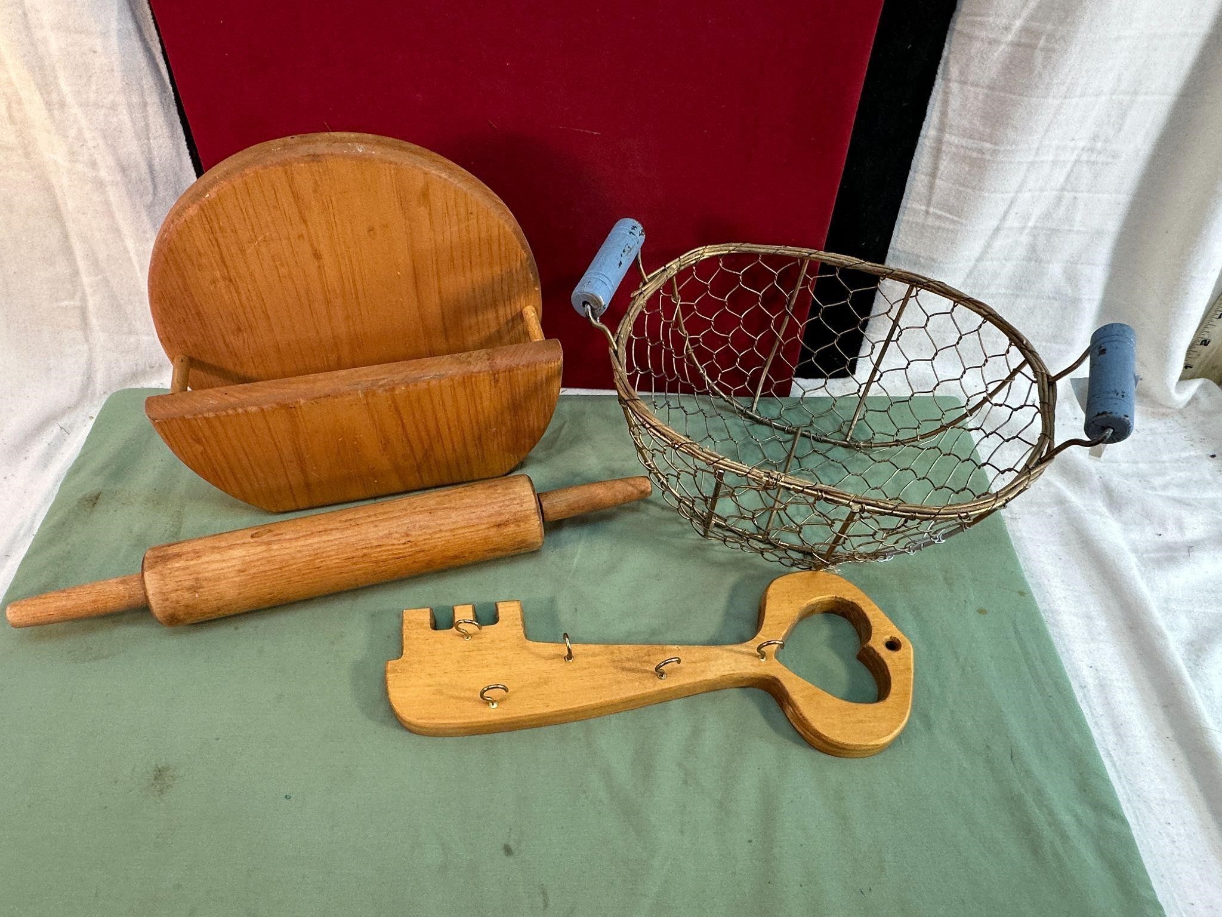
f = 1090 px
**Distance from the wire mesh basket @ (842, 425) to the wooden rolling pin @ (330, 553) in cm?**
~39.7 cm

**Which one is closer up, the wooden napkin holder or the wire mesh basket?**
The wooden napkin holder sits closer.

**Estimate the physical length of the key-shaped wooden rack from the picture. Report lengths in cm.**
around 30.9 cm

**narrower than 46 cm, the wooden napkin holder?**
yep

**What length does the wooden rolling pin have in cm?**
It comes to about 39.8 cm.

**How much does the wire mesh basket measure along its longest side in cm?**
around 42.4 cm

